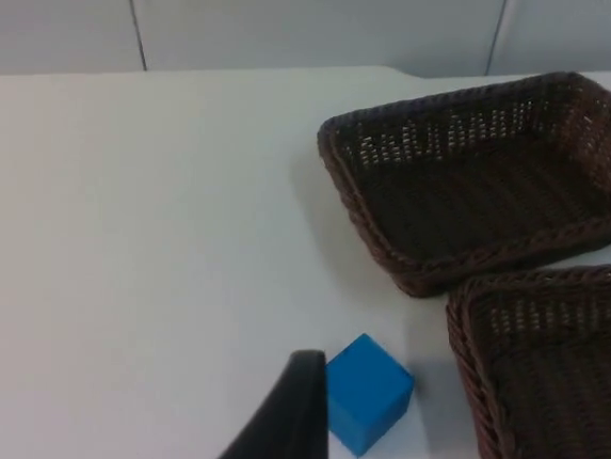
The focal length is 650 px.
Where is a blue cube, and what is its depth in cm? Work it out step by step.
Position in the image: (368, 384)
Edge pixels: (330, 362), (393, 425)
Size in pixels = sqrt((393 - 330)**2 + (425 - 362)**2) = 89 px
Actual size ~ 6.3 cm
Depth = focal length * actual size / size in pixels = 650 * 6.3 / 89 = 46.0 cm
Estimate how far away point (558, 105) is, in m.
0.65
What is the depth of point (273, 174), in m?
0.62
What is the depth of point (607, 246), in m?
0.57
